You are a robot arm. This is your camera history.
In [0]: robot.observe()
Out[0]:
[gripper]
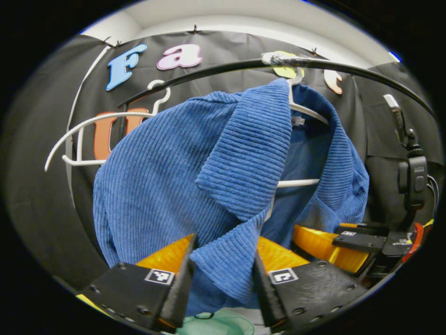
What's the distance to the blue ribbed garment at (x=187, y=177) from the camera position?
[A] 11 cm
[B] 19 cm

A

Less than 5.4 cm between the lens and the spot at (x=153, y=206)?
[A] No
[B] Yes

A

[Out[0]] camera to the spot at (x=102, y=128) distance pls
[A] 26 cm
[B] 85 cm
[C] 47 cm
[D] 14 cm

C

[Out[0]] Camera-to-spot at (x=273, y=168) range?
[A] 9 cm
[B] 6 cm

A

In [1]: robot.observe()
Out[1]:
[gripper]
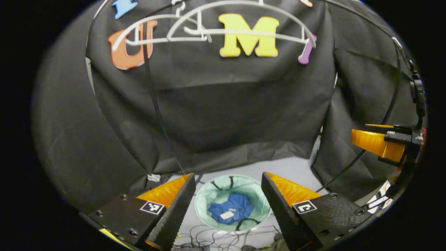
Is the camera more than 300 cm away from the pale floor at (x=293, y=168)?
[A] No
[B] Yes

A

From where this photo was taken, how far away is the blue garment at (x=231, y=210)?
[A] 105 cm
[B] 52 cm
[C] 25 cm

B

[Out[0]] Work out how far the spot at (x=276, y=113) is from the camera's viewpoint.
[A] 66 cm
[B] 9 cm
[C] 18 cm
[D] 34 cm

B

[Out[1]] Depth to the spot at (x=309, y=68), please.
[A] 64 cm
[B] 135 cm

A

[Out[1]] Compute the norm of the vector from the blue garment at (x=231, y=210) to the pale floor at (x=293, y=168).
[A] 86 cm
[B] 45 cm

A

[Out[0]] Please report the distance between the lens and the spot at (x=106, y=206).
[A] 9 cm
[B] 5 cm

A

